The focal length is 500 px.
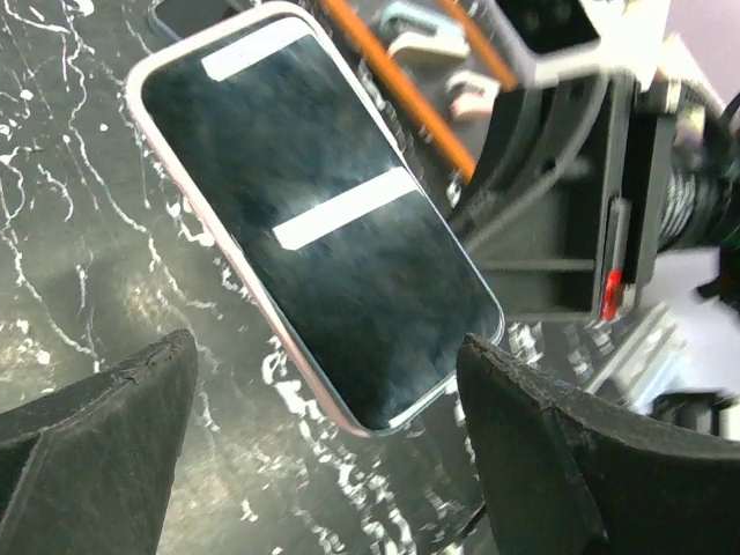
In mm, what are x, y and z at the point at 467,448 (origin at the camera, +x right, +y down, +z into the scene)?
(88, 156, 461)

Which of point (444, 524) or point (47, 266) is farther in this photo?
point (444, 524)

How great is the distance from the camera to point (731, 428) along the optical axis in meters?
0.438

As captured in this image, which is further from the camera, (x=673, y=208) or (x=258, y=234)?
(x=673, y=208)

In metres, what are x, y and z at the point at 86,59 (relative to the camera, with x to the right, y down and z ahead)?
(-0.201, -0.155, 0.339)

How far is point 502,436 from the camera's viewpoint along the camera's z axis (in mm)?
110

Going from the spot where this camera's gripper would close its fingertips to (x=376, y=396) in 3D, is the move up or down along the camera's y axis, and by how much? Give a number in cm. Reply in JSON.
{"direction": "down", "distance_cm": 2.2}

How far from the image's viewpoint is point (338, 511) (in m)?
0.367

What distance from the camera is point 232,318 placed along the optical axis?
357mm

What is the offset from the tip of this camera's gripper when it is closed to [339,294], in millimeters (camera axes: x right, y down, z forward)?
(3, -13, 22)

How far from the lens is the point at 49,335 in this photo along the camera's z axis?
0.283 metres

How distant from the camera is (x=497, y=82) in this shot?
2.018 ft

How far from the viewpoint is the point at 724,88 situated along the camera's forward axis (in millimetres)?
591

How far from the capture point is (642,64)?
208 mm

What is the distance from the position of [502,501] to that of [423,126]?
0.454 metres

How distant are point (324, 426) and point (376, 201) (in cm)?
24.8

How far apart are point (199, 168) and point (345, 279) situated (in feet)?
0.198

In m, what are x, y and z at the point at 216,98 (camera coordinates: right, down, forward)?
(-0.051, -0.059, 0.163)

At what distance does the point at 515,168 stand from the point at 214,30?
0.440 ft

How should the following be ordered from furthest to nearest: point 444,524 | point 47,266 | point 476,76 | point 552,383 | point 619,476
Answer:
1. point 476,76
2. point 444,524
3. point 47,266
4. point 552,383
5. point 619,476

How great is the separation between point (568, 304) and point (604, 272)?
0.019m

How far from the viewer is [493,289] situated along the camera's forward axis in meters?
0.206

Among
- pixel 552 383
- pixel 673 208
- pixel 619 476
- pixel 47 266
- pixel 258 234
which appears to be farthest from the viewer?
pixel 47 266

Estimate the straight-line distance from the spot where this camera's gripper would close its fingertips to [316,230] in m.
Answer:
0.041

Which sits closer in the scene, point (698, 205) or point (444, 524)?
point (698, 205)

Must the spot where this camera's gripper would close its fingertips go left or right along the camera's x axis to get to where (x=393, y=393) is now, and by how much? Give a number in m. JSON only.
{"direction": "right", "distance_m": 0.021}

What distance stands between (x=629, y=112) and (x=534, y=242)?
0.061 meters
